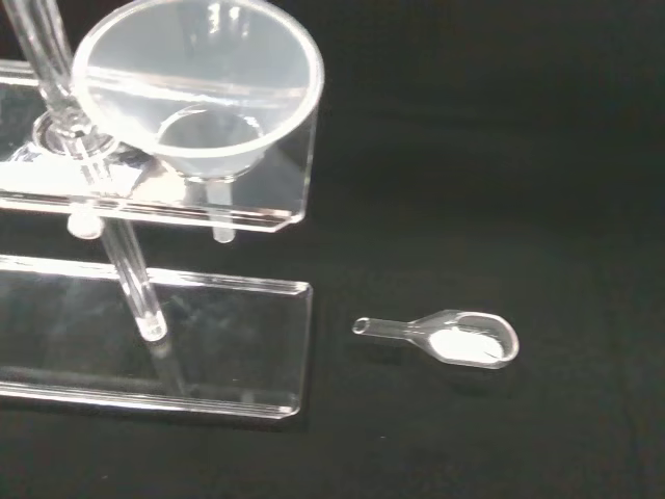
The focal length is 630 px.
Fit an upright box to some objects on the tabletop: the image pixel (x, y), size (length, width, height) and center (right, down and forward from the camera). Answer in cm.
1. clear glass scoop: [473, 339], [10.6, 3.0, 2.0], [6.8, 5.8, 41.7] cm

